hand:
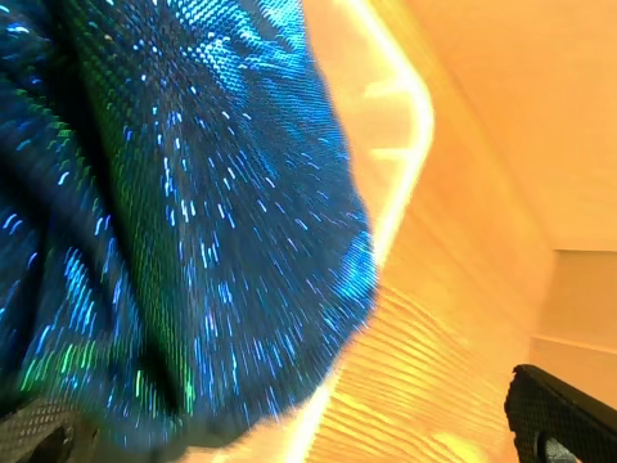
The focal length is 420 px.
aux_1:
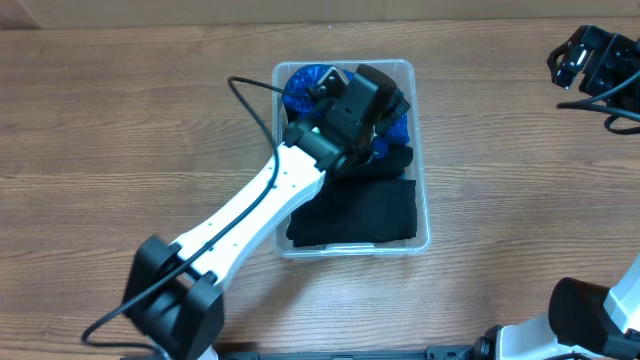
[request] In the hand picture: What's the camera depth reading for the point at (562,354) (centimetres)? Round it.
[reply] ~71 cm
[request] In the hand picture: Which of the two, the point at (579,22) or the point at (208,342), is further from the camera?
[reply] the point at (579,22)
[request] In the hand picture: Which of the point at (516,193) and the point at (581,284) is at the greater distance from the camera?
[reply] the point at (581,284)
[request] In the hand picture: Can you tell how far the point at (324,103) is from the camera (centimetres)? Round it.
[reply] ~16 cm
